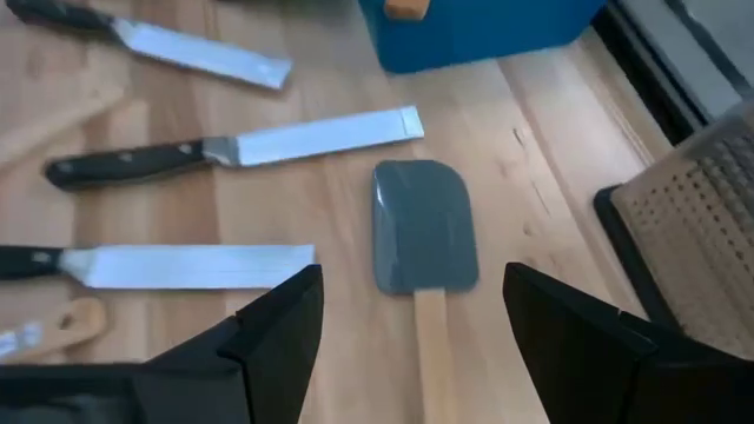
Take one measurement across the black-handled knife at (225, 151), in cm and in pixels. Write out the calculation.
Physical size: about 24.2 cm
Edge pixels: (47, 178), (420, 123)
Size in the image = sqrt((420 - 47)^2 + (178 - 123)^2) = 377 px
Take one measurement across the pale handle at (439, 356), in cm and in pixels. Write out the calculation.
Physical size: about 1.8 cm
Edge pixels: (419, 358), (451, 355)
Size in the image = sqrt((451 - 419)^2 + (358 - 355)^2) = 32 px
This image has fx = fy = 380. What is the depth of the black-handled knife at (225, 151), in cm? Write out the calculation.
Distance = focal length * physical size / size in the image = 380 * 24.2 / 377 = 24.4 cm
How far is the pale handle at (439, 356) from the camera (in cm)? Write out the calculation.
Distance = focal length * physical size / size in the image = 380 * 1.8 / 32 = 21.4 cm
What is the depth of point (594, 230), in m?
0.245
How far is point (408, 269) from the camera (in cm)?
22.4
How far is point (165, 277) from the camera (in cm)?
21.6
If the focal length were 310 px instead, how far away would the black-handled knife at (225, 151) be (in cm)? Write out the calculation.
Distance = focal length * physical size / size in the image = 310 * 24.2 / 377 = 19.9 cm
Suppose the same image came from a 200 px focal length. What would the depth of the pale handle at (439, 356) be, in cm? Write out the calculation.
Distance = focal length * physical size / size in the image = 200 * 1.8 / 32 = 11.2 cm
